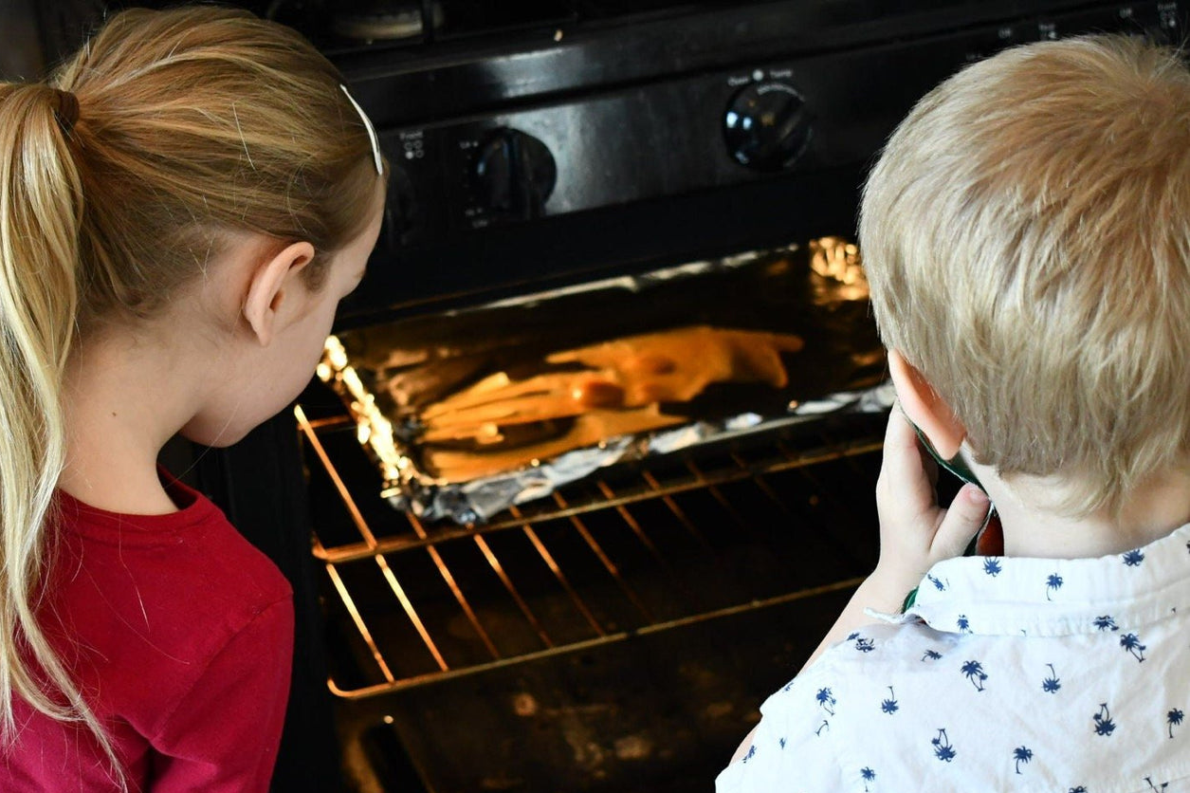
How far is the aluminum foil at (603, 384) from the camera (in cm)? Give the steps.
Edges: (357, 442), (875, 336)
Actual span ~ 33.6 cm
Span in the image = sqrt((875 - 357)**2 + (442 - 336)**2) = 529 px
Focal length ~ 3310 px
Distance from the camera = focal length * actual span / span in the image = 3310 * 33.6 / 529 = 210.2 cm
